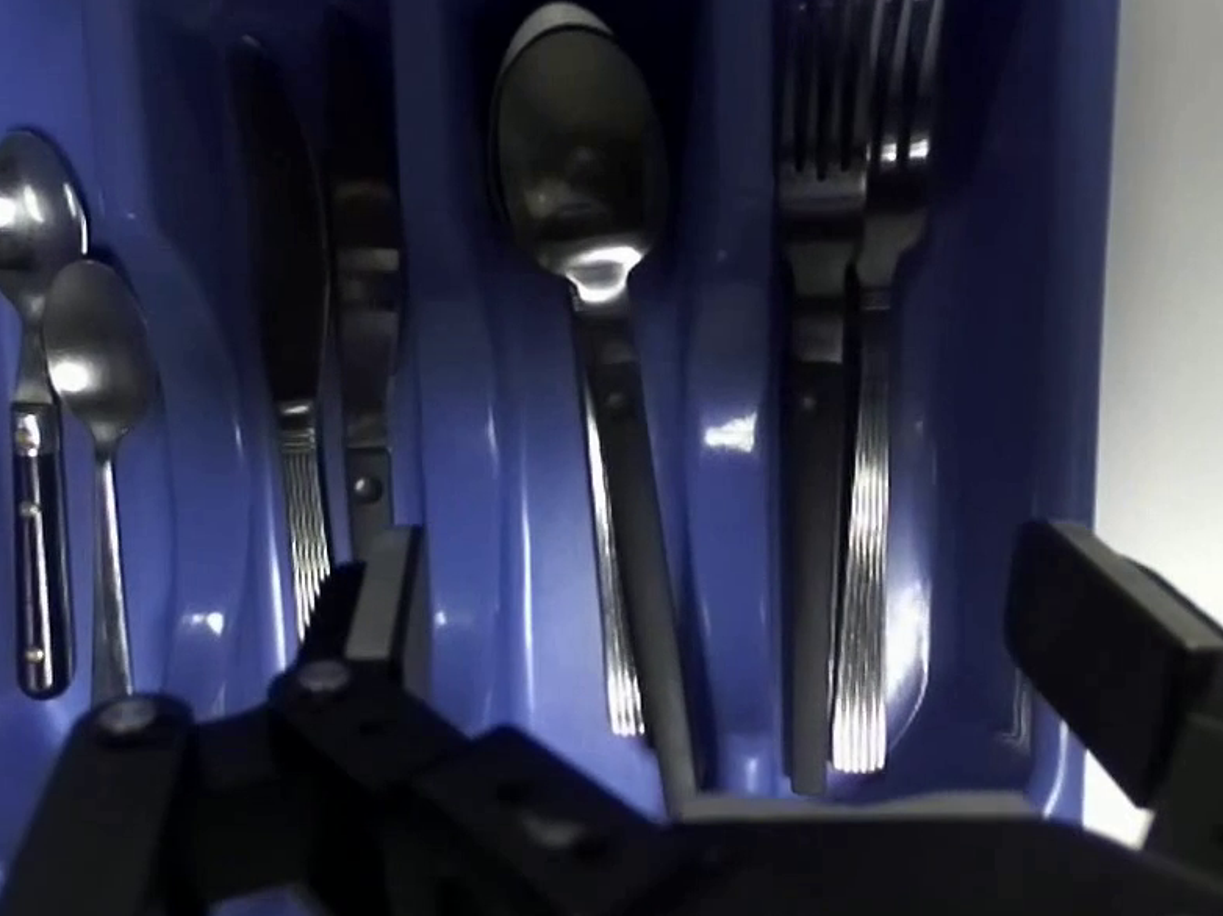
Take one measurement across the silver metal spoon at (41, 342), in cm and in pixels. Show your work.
Real span ≈ 14.2 cm
Edges: (20, 130), (73, 658)
Span in the image = √((73 − 20)² + (658 − 130)²) = 531 px
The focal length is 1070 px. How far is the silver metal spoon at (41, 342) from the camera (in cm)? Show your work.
Depth = focal length × real span / span in the image = 1070 × 14.2 / 531 = 28.6 cm
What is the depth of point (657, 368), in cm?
27.1
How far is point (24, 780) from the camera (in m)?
0.286
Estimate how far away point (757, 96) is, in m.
0.223
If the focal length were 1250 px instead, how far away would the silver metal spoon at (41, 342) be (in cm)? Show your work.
Depth = focal length × real span / span in the image = 1250 × 14.2 / 531 = 33.4 cm
